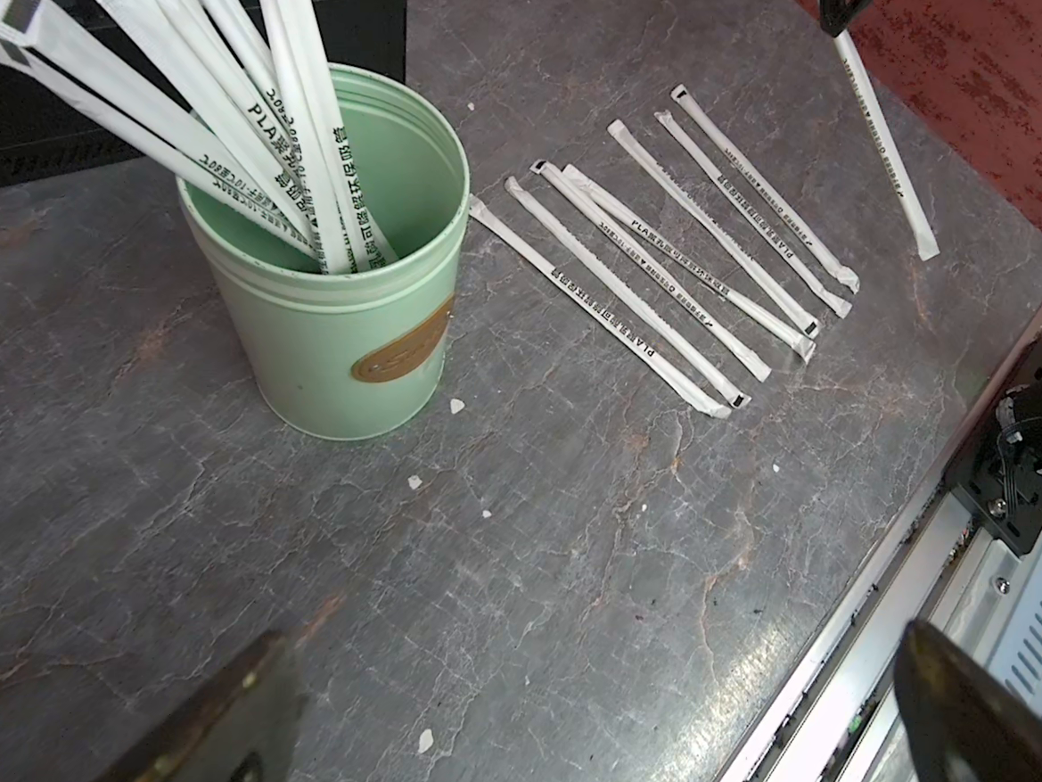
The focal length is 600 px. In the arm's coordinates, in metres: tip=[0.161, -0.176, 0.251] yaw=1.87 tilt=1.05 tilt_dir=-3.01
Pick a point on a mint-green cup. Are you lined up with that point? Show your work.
Mint-green cup: at (344, 339)
Spot straight below the gripper: (458, 692)
Error right in the picture: about -0.069 m
Error up in the picture: about 0.112 m
Picture right, in the arm's axes = (cos(yaw), sin(yaw)) = (cos(1.87), sin(1.87)) = (-0.295, 0.956)
Picture up, in the arm's axes = (-sin(yaw), cos(yaw)) = (-0.956, -0.295)
Move = error right * picture right + error up * picture up = -0.069 * (-0.295, 0.956) + 0.112 * (-0.956, -0.295) = (-0.087, -0.099) m
Goal = tip + move = (0.161, -0.176) + (-0.087, -0.099) = (0.074, -0.275) m
Distance to move = sqrt((-0.087)^2 + (-0.099)^2) = 0.132 m
Lined up (within 0.02 m)? 0.132 >= 0.02, so no
